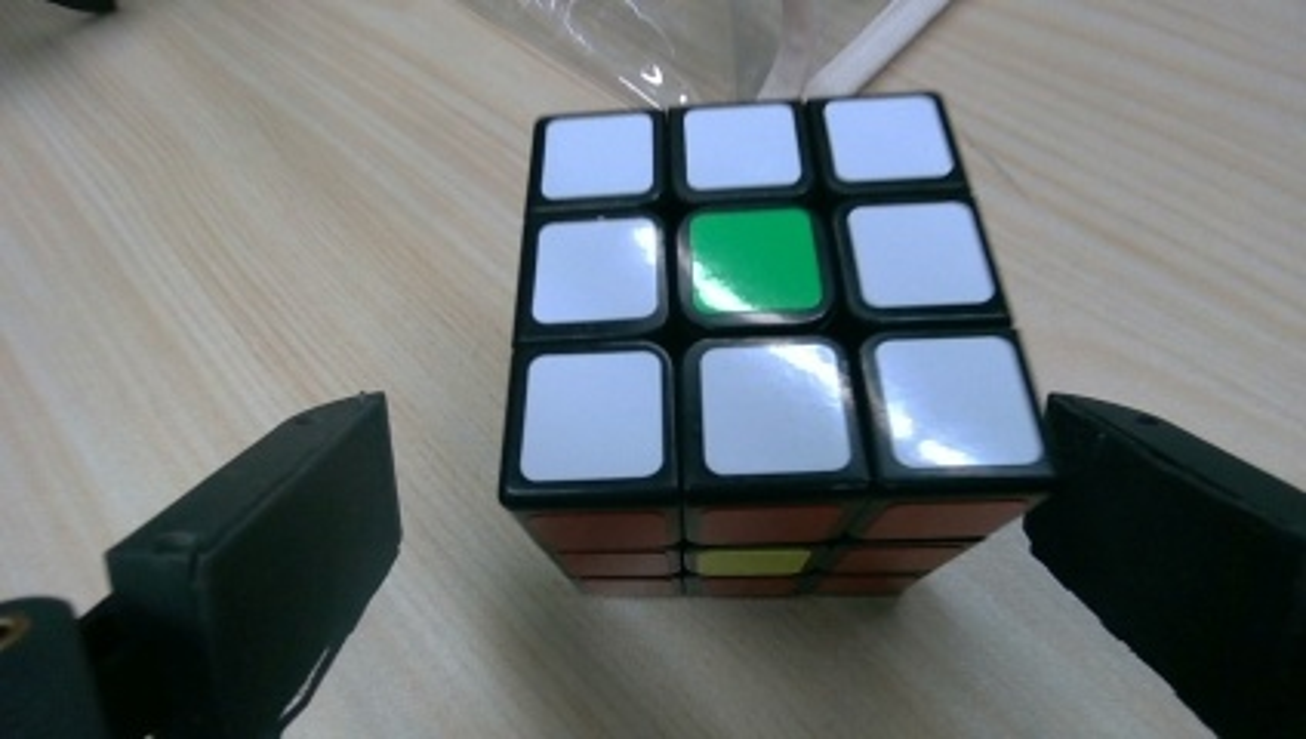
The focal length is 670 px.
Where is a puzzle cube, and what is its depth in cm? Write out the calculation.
Location: (774, 432)
Edge pixels: (511, 366), (1015, 336)
Size in pixels = √((1015 − 511)² + (366 − 336)²) = 505 px
True size ≈ 5.5 cm
Distance = focal length × true size ÷ size in pixels = 670 × 5.5 ÷ 505 = 7.3 cm
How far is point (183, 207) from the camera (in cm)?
16.8
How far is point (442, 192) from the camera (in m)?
0.165
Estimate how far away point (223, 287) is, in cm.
15.5
